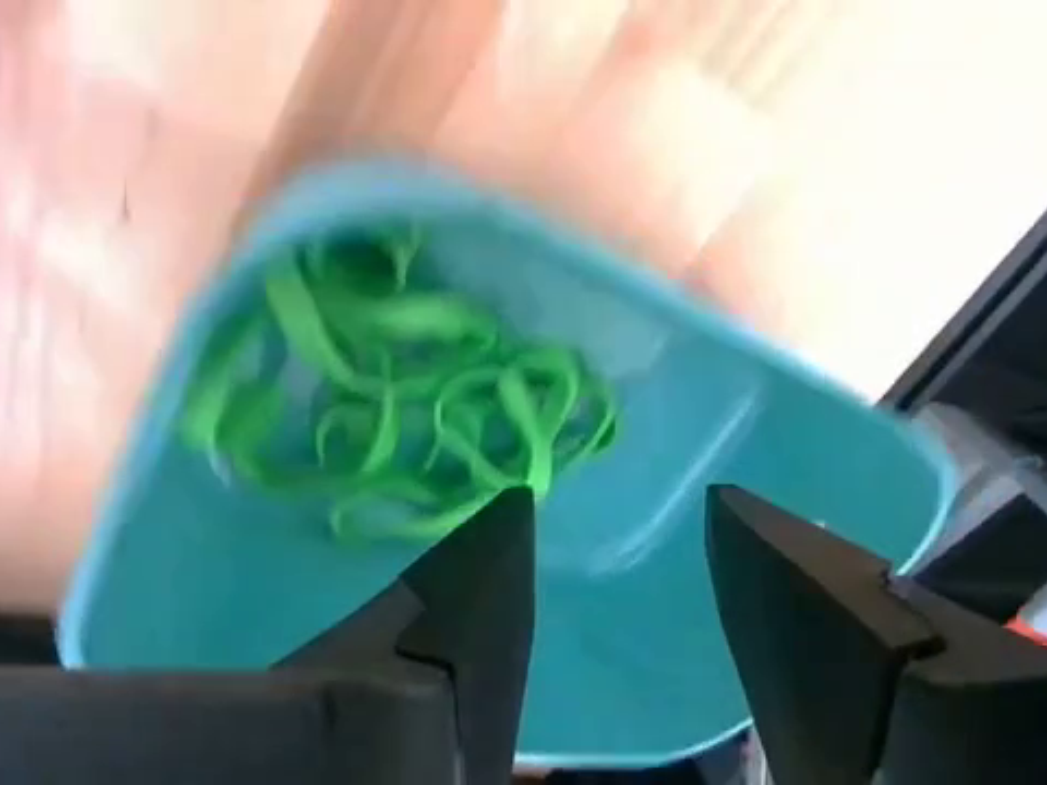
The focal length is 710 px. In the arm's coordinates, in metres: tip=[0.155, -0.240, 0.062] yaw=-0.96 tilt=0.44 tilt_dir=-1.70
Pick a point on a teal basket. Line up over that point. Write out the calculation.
Teal basket: at (624, 694)
Spot straight below the gripper: (505, 328)
Error right in the image ~ 0.015 m
Error up in the image ~ -0.088 m
Image right, in the arm's axes = (cos(yaw), sin(yaw)) = (cos(-0.96), sin(-0.96)) = (0.574, -0.819)
Image up, in the arm's axes = (-sin(yaw), cos(yaw)) = (0.819, 0.574)
Move = error right * image right + error up * image up = 0.015 * (0.574, -0.819) + (-0.088) * (0.819, 0.574) = (-0.063, -0.063) m
Target = tip + move = (0.155, -0.240) + (-0.063, -0.063) = (0.092, -0.303) m
Distance to move = sqrt((-0.063)**2 + (-0.063)**2) = 0.089 m
Lined up before moving (within 0.02 m)? 0.089 >= 0.02, so no
